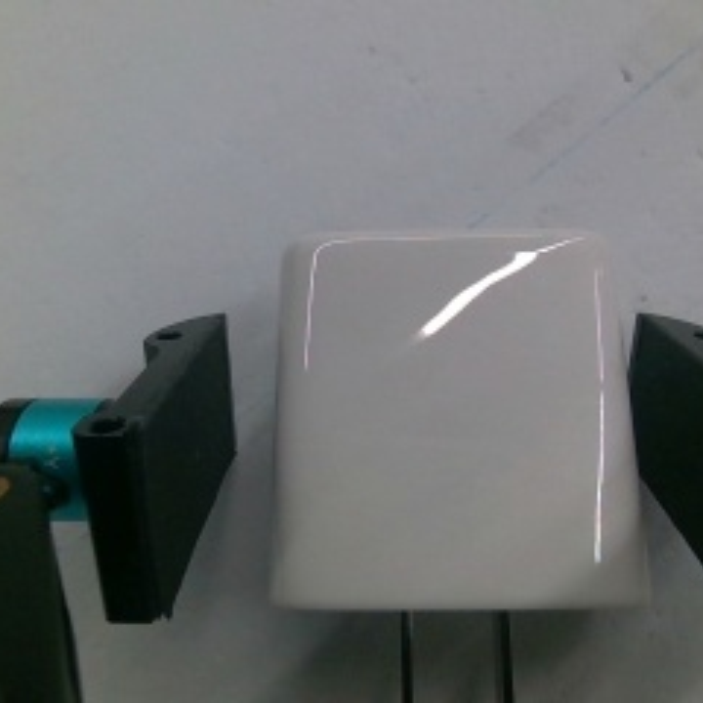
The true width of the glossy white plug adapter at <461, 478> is 42 millimetres.
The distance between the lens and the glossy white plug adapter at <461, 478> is 70 millimetres.
